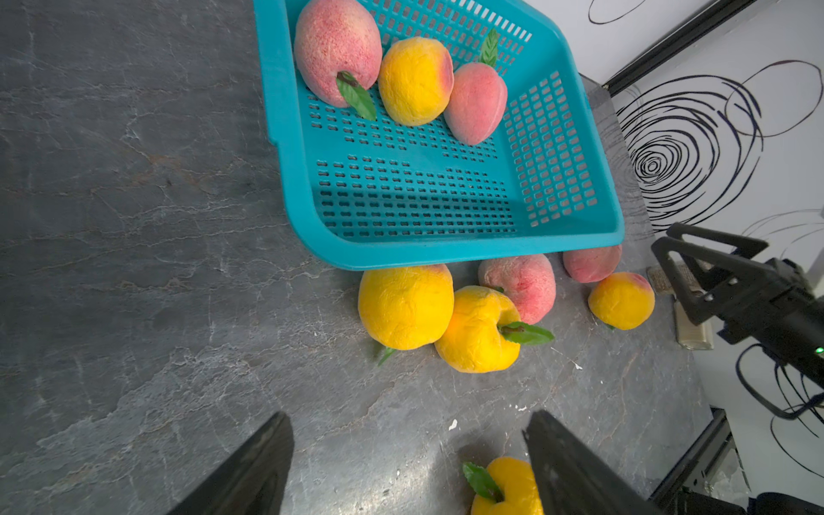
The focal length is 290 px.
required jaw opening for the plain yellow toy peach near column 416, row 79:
0.07 m
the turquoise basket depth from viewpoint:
0.30 m
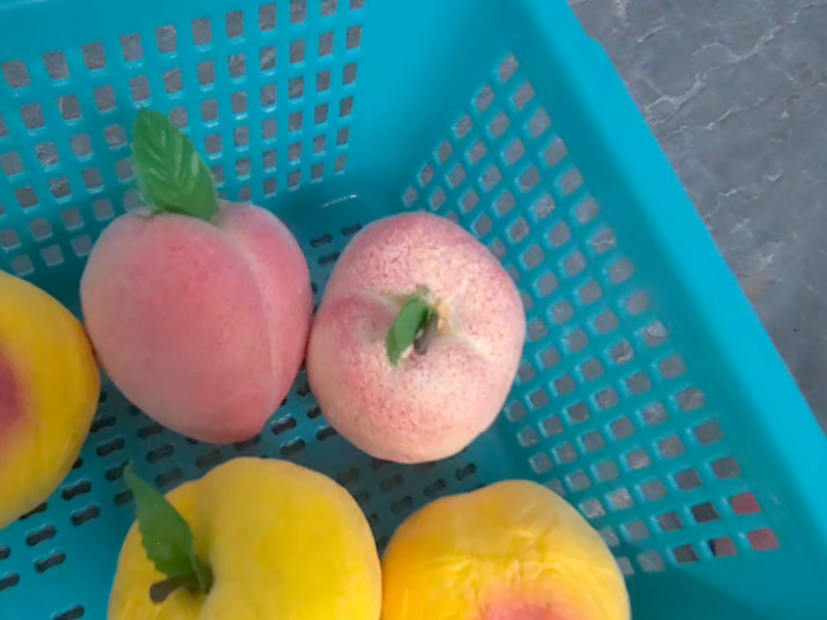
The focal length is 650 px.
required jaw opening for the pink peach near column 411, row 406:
0.07 m
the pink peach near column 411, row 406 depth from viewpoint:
0.20 m
